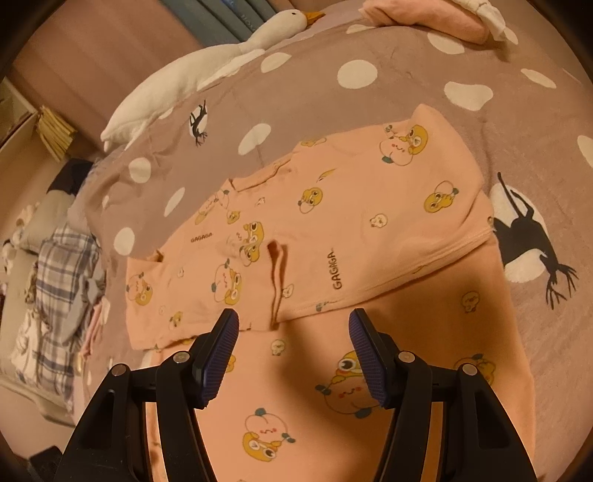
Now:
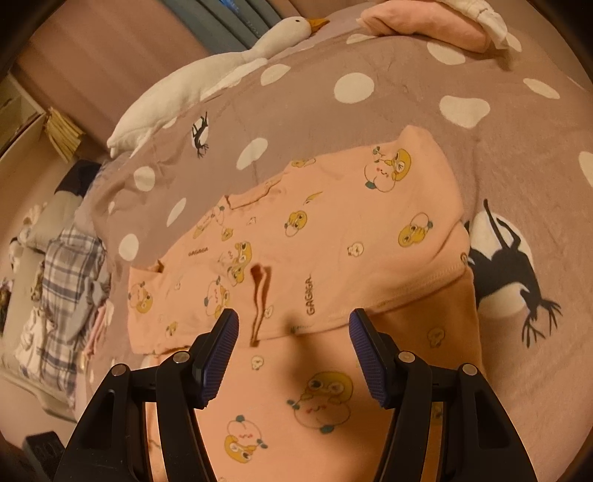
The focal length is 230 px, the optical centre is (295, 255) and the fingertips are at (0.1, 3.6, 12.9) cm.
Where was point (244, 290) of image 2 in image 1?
[259, 269]
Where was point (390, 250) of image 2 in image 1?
[417, 217]
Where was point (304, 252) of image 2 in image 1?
[323, 227]
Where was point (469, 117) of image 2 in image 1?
[474, 101]
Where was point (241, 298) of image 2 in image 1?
[256, 279]
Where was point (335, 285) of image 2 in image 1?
[362, 257]
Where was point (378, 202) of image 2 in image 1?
[397, 175]
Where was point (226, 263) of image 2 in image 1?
[236, 243]
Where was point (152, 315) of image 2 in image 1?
[152, 307]
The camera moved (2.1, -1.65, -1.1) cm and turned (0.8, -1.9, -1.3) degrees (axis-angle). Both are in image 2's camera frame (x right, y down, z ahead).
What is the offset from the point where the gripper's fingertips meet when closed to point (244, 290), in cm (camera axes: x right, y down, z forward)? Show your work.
Match in image 1: (259, 269)
Lens distortion: too large to triangulate
Estimated depth: about 18.9 cm
Right of the camera = (x - centre x) * depth / focal length = (244 - 295) * 18.9 / 230 = -4.2 cm
Down from the camera = (y - centre y) * depth / focal length = (290 - 255) * 18.9 / 230 = 2.9 cm
From the fingertips = (right, down, depth) - fingertips = (-4.2, 2.9, 18.9) - (0.1, 3.6, 12.9) = (-4.3, -0.7, 6.0) cm
Would the fingertips close on that exact spot? no
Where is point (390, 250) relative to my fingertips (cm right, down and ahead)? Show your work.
Match in image 1: (417, 217)
Lens distortion: too large to triangulate
Estimated depth: about 13.5 cm
Right of the camera: about 5.9 cm
Down from the camera: about -0.3 cm
From the fingertips = (right, down, depth) - fingertips = (5.9, -0.3, 13.5) - (0.1, 3.6, 12.9) = (5.8, -3.9, 0.6) cm
Would the fingertips close on that exact spot? no
